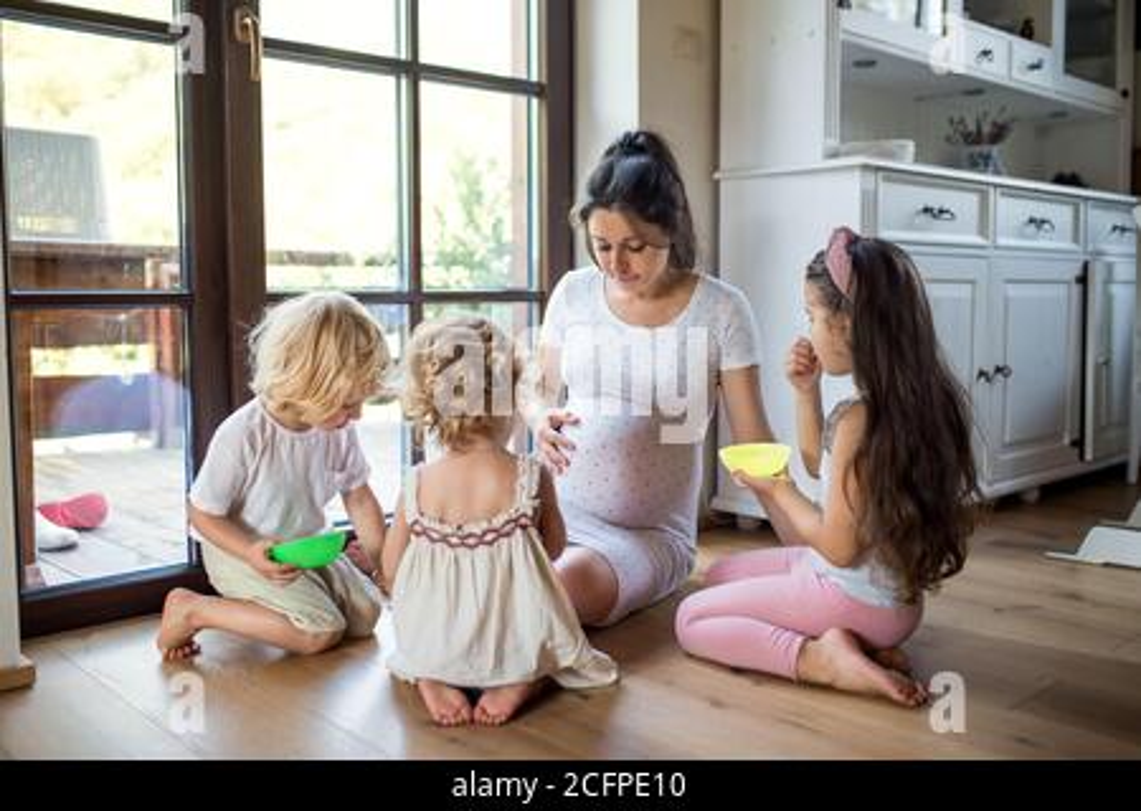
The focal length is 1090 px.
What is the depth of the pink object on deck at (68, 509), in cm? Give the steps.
Edge pixels: (40, 515), (107, 500)
Physical size ≈ 11.3 cm
Size in the image = √((107 - 40)² + (515 - 500)²) = 69 px
Depth = focal length × physical size / size in the image = 1090 × 11.3 / 69 = 178.5 cm
